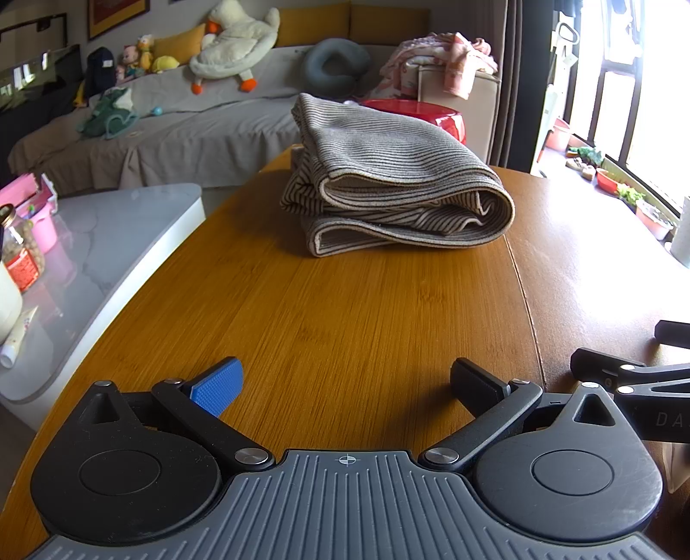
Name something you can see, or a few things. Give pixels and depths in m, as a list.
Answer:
- grey striped garment (397, 181): 0.206 m
- wooden table (345, 319): 0.185 m
- grey marble side table (108, 267): 0.415 m

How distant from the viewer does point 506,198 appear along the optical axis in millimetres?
212

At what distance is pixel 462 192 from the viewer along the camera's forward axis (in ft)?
0.68

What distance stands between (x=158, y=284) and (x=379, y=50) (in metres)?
1.49

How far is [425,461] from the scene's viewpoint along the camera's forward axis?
2.39 inches

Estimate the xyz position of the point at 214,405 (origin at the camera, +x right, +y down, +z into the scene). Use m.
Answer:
(-0.050, 0.046, 0.109)

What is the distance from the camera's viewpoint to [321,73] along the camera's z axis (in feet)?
3.92

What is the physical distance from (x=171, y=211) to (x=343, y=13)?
1408 millimetres

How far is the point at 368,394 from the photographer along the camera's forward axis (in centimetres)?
14.7

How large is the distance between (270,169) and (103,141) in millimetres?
1353

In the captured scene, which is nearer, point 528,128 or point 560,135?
point 528,128

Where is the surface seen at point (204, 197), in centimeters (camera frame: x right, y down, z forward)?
(-53.0, -32.6, 109.6)

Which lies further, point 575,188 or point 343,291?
point 575,188

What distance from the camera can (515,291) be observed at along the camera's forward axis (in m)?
0.20

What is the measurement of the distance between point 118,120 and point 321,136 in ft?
5.29

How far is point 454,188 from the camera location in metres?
0.21

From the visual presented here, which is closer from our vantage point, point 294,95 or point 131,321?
point 131,321

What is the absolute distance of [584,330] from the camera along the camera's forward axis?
0.17m
